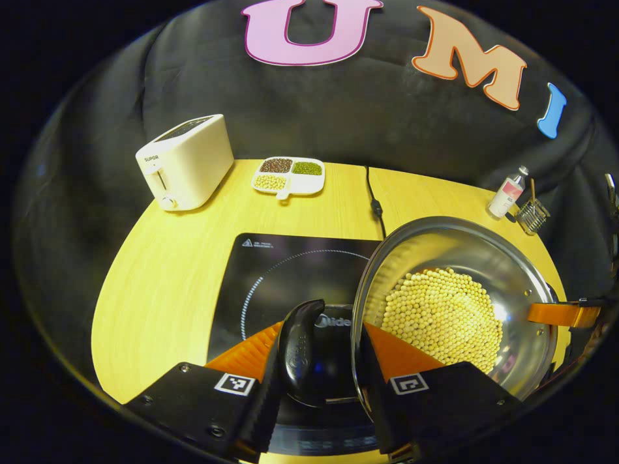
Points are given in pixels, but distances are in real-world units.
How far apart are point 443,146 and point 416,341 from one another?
0.537m

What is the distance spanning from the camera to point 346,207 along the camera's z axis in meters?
0.398

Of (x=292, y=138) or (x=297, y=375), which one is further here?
(x=292, y=138)

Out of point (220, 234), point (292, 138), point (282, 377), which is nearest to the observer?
point (282, 377)

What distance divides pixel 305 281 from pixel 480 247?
209 millimetres

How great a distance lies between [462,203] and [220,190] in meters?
0.607

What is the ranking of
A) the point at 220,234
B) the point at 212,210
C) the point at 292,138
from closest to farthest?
the point at 220,234 < the point at 212,210 < the point at 292,138

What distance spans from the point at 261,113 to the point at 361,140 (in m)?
0.260

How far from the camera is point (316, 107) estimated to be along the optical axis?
1.330ft

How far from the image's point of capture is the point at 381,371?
0.069m

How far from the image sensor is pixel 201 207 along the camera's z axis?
38.2cm

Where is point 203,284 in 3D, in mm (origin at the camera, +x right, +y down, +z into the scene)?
(-152, 83, 262)

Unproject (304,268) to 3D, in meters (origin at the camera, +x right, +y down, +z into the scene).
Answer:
(-0.006, 0.048, 0.236)

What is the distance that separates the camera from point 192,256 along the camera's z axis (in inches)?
11.68

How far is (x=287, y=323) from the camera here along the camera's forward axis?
11.8 cm

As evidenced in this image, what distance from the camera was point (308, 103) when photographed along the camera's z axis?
0.399m

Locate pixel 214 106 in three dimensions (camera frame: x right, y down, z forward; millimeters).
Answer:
(-245, -361, 398)

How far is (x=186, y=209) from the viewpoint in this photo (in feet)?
1.169

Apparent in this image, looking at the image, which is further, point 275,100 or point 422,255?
point 275,100

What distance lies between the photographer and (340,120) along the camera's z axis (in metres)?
0.428

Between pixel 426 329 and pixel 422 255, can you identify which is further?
pixel 422 255

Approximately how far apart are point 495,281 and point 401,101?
453mm

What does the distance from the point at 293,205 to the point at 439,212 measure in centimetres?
32.8
